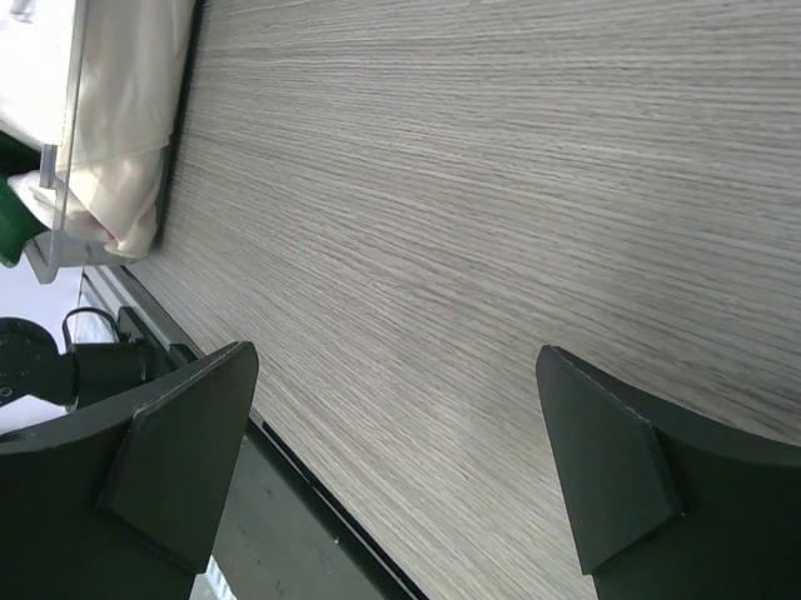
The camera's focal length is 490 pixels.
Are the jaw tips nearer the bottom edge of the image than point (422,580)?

No.

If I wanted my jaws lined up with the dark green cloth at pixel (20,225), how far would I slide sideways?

Maybe 33.8 cm left.

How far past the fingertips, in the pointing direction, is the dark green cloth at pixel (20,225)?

24.4 cm along the approach axis.

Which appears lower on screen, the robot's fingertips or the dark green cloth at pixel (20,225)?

In the photo, the robot's fingertips appear lower than the dark green cloth at pixel (20,225).

